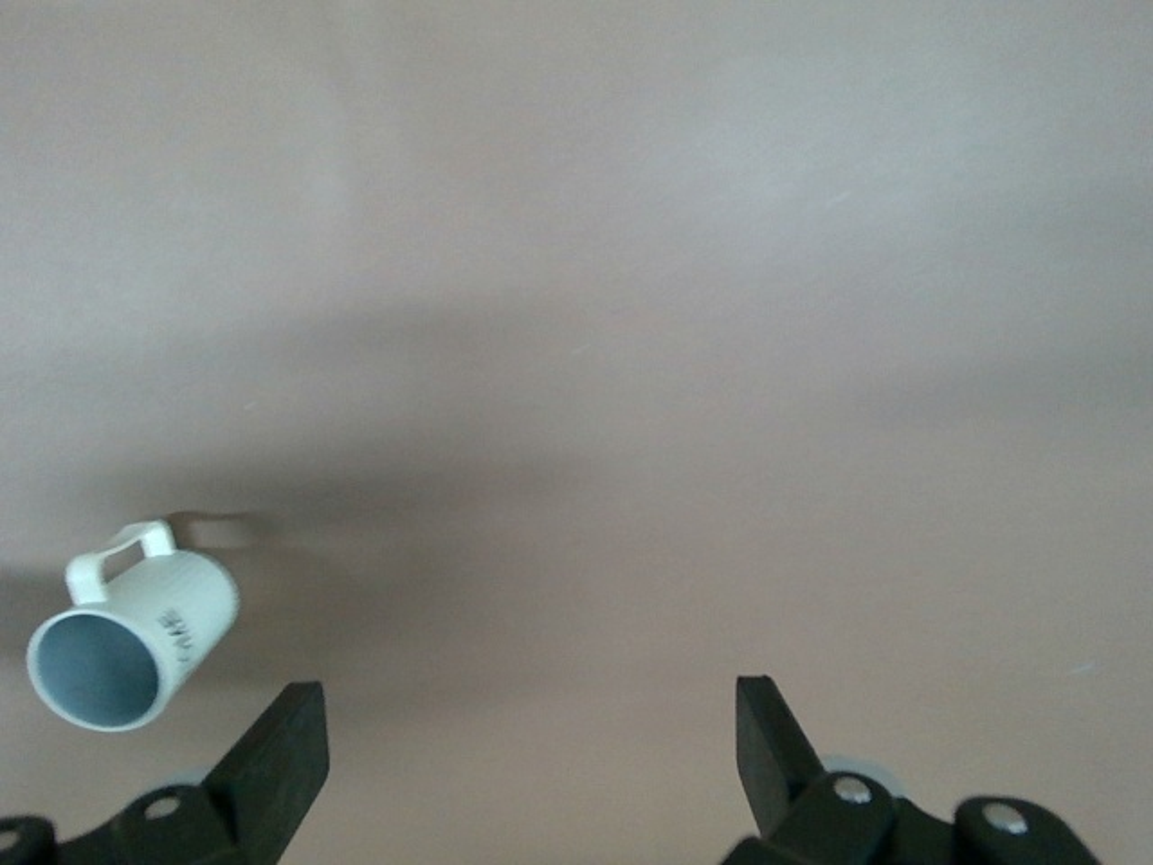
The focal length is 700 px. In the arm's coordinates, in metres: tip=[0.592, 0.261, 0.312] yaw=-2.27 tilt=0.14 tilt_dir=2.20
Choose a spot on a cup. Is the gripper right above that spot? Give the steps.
Cup: pixel (110, 658)
Spot straight below the gripper: (576, 405)
Error right in the image ~ -0.301 m
Error up in the image ~ -0.151 m
Image right, in the arm's axes = (cos(yaw), sin(yaw)) = (cos(-2.27), sin(-2.27)) = (-0.644, -0.765)
Image up, in the arm's axes = (-sin(yaw), cos(yaw)) = (0.765, -0.644)
Move = error right * image right + error up * image up = -0.301 * (-0.644, -0.765) + (-0.151) * (0.765, -0.644) = (0.078, 0.328) m
New position = tip + move = (0.592, 0.261) + (0.078, 0.328) = (0.670, 0.589) m
Distance to move = sqrt(0.078**2 + 0.328**2) = 0.337 m
Lined up (within 0.02 m)? 0.337 >= 0.02, so no
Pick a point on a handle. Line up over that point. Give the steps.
Handle: pixel (154, 536)
Spot straight below the gripper: (576, 405)
Error right in the image ~ -0.292 m
Error up in the image ~ -0.086 m
Image right, in the arm's axes = (cos(yaw), sin(yaw)) = (cos(-2.27), sin(-2.27)) = (-0.644, -0.765)
Image up, in the arm's axes = (-sin(yaw), cos(yaw)) = (0.765, -0.644)
Move = error right * image right + error up * image up = -0.292 * (-0.644, -0.765) + (-0.086) * (0.765, -0.644) = (0.122, 0.279) m
New position = tip + move = (0.592, 0.261) + (0.122, 0.279) = (0.714, 0.540) m
Distance to move = sqrt(0.122**2 + 0.279**2) = 0.305 m
Lined up before moving (within 0.02 m)? 0.305 >= 0.02, so no
